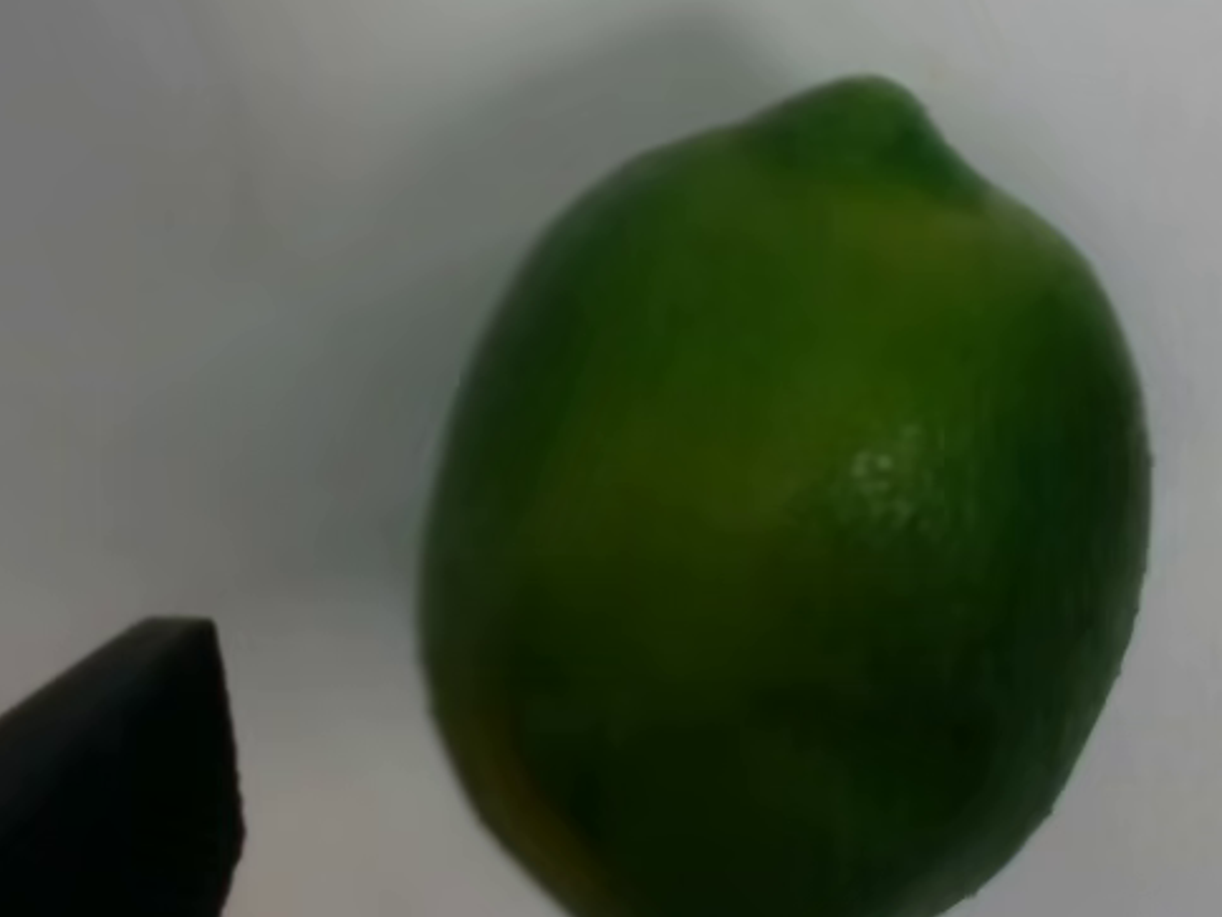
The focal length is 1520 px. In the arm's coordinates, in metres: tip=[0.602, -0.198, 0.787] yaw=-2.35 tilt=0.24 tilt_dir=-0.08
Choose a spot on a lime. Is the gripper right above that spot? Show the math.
Lime: pixel (791, 526)
Going straight down, the gripper lands at: (835, 746)
Offset right in the picture ≈ -0.003 m
Offset up in the picture ≈ 0.018 m
Picture right, in the arm's axes = (cos(yaw), sin(yaw)) = (cos(-2.35), sin(-2.35)) = (-0.703, -0.711)
Picture up, in the arm's axes = (-sin(yaw), cos(yaw)) = (0.711, -0.703)
Move = offset right * picture right + offset up * picture up = -0.003 * (-0.703, -0.711) + 0.018 * (0.711, -0.703) = (0.015, -0.011) m
Goal = tip + move = (0.602, -0.198) + (0.015, -0.011) = (0.617, -0.209) m
Length of the move = sqrt(0.015^2 + (-0.011)^2) = 0.019 m
Lined up (within 0.02 m)? 0.019 < 0.02, so yes
